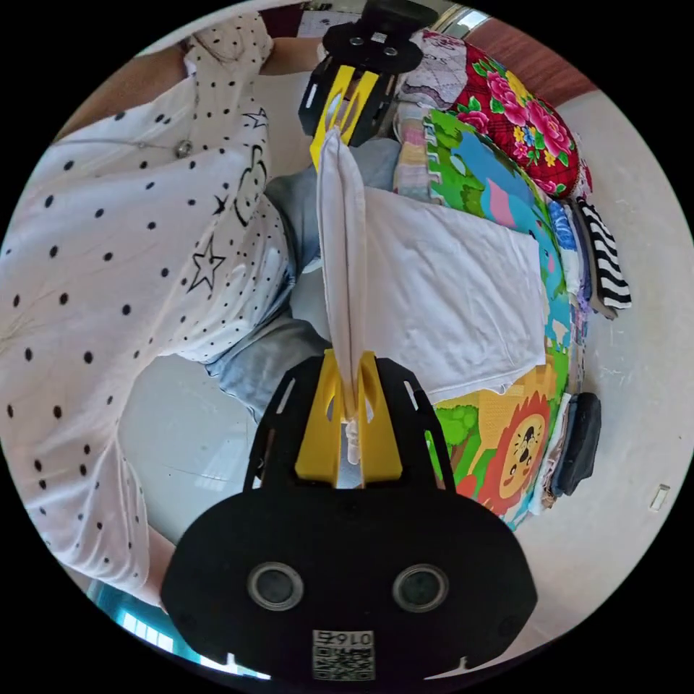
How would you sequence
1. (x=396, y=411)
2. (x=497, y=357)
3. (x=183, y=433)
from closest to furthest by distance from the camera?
(x=396, y=411), (x=497, y=357), (x=183, y=433)

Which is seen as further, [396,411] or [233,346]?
[233,346]

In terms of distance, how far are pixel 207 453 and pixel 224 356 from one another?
89.2cm

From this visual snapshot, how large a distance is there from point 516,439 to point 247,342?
0.812 metres

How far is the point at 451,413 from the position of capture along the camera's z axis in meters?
0.394

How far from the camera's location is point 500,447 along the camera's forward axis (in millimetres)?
446

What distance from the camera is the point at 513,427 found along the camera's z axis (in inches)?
18.20

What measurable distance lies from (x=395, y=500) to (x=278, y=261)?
0.464m

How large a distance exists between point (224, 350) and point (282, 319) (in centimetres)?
16.8

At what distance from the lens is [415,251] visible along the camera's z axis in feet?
1.211

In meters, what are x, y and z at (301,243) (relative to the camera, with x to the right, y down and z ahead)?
(-0.136, -0.302, 0.511)

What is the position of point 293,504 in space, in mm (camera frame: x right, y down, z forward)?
(-16, 41, 45)

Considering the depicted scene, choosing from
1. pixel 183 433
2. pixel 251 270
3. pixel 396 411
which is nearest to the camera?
pixel 396 411

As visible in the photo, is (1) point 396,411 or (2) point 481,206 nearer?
(1) point 396,411

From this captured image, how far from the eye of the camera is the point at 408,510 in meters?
0.044

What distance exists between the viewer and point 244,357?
0.440m

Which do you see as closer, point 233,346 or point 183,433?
point 233,346

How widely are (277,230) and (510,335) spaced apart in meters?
0.616

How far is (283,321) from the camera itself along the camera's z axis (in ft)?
1.681

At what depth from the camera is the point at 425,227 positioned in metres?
0.371

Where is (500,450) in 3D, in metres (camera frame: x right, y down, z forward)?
(0.429, 0.277, 0.447)

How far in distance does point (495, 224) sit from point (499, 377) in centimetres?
42.4

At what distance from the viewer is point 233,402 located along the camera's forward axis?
93.4 cm
